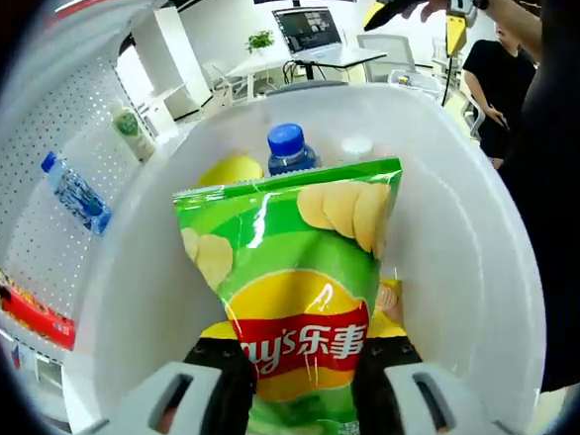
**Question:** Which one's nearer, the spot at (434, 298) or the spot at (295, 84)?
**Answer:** The spot at (434, 298)

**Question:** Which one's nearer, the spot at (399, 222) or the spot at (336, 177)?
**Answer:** The spot at (336, 177)

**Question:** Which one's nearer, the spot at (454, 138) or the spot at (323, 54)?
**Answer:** The spot at (454, 138)

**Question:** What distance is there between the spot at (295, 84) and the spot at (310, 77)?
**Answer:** Roughly 762 mm

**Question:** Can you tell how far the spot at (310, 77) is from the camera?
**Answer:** Roughly 822 mm

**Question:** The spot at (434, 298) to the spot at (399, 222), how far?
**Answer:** Roughly 156 mm

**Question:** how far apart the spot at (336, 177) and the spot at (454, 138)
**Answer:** Roughly 142 mm

